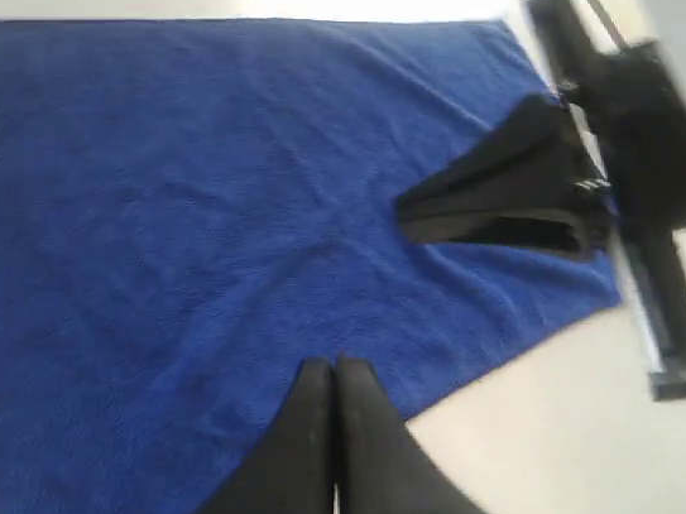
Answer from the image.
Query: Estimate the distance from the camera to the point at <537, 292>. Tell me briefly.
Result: Roughly 45.9 cm from the viewpoint.
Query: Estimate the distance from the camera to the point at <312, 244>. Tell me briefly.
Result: Roughly 37.3 cm from the viewpoint.
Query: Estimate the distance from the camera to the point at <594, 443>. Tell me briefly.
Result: Roughly 41.2 cm from the viewpoint.
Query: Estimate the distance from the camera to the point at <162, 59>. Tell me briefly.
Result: Roughly 38.4 cm from the viewpoint.
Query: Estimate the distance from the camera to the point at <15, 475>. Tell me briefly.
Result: Roughly 24.0 cm from the viewpoint.
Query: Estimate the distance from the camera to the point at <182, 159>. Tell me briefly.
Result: Roughly 35.4 cm from the viewpoint.
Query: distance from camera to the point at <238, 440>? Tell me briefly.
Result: Roughly 29.2 cm.
